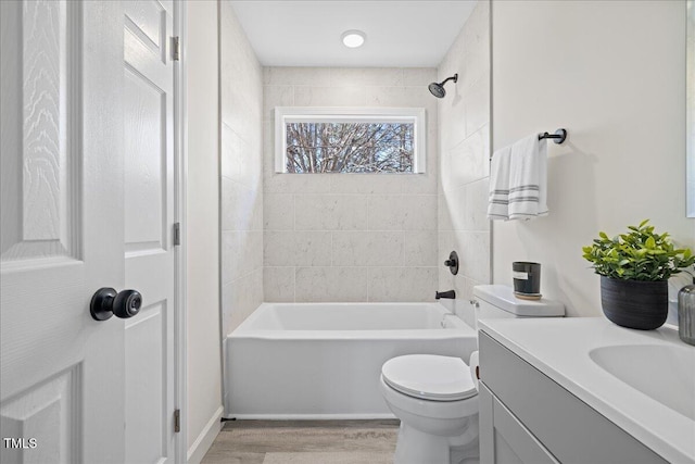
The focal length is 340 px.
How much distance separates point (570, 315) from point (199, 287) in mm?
1618

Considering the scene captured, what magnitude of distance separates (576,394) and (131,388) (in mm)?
1277

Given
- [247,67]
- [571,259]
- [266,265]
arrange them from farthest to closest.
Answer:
1. [266,265]
2. [247,67]
3. [571,259]

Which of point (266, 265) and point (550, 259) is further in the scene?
point (266, 265)

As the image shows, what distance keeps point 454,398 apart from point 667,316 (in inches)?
30.1

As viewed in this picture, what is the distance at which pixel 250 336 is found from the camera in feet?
6.75

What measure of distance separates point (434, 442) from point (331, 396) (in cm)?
74

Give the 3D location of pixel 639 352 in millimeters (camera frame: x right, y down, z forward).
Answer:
(654, 270, 770)

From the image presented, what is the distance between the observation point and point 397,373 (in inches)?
60.6

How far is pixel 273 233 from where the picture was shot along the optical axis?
296cm

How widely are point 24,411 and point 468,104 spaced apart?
2438 millimetres

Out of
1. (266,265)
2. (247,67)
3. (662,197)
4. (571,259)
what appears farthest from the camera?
(266,265)

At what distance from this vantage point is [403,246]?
299 centimetres

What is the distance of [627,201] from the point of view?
3.41 ft

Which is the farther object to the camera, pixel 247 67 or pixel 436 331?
pixel 247 67

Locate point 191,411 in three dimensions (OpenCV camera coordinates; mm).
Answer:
(-725, 834, 1597)

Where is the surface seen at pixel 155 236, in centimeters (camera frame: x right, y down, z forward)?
(-72, 2, 129)

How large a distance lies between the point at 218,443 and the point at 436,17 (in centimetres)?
289

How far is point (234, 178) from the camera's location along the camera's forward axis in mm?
2207

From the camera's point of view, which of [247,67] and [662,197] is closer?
[662,197]

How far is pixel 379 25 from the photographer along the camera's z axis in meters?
2.37

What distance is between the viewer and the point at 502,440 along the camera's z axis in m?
0.81

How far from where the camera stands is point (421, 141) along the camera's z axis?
2.98 metres
